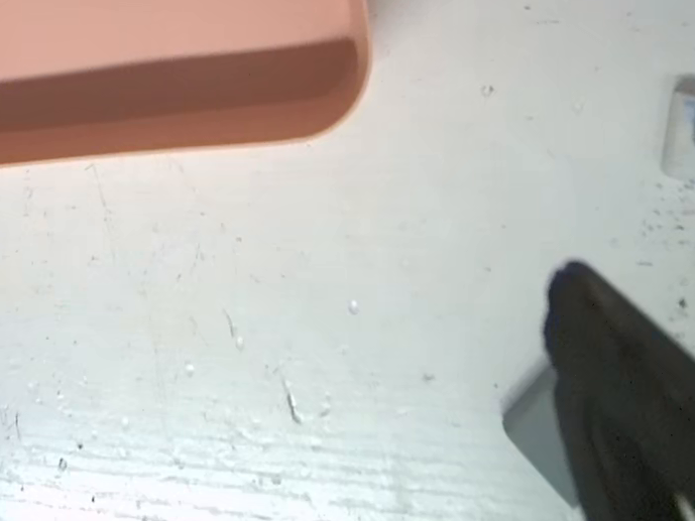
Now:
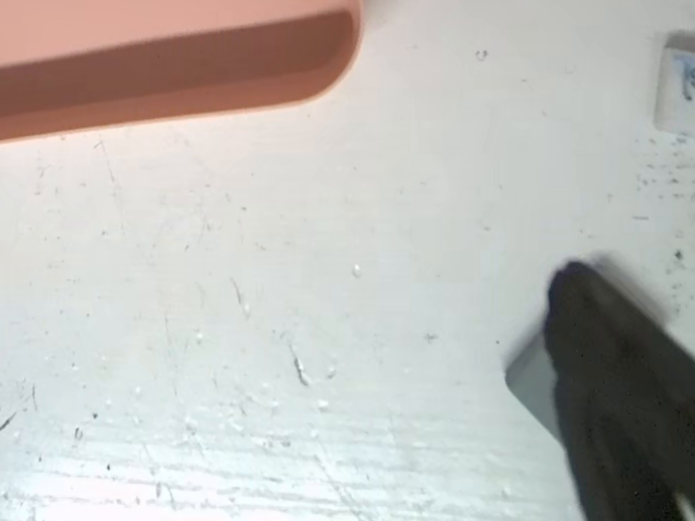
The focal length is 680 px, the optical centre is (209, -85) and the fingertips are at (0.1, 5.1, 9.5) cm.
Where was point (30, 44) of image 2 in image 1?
[23, 61]
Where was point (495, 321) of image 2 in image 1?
[494, 364]
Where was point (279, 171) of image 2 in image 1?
[277, 202]
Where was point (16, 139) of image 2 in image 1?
[7, 163]
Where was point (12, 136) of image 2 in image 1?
[3, 160]
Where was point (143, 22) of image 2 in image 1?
[140, 42]
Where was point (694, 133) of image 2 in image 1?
out of view
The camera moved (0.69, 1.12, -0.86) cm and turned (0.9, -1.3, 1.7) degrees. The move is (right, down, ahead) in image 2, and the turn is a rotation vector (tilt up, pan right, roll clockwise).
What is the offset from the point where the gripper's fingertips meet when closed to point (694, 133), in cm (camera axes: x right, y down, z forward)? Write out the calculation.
In image 1: out of view, so can't triangulate
Depth by eye ~ 21.2 cm
Right of the camera ~ 15.2 cm
Down from the camera ~ 6.4 cm
From the fingertips = (right, down, depth) - fingertips = (15.2, 6.4, 21.2) - (0.1, 5.1, 9.5) = (15.1, 1.3, 11.7) cm
Between the fingers? no
